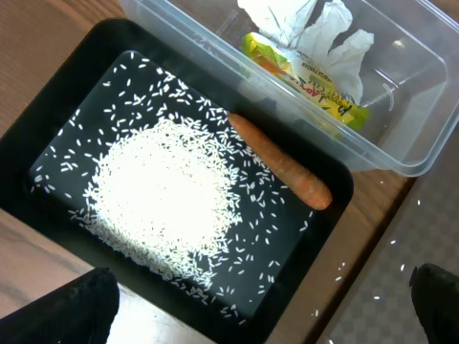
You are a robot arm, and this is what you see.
With 7 centimetres more along my pointing direction, would I still be short of the black tray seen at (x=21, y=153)?
yep
How far is the carrot stick from the end effector fingertips (centimetres)?
~20.1 centimetres
Quick one: lateral offset from the jaws to the black tray (centimetres)?
left by 21.0 centimetres
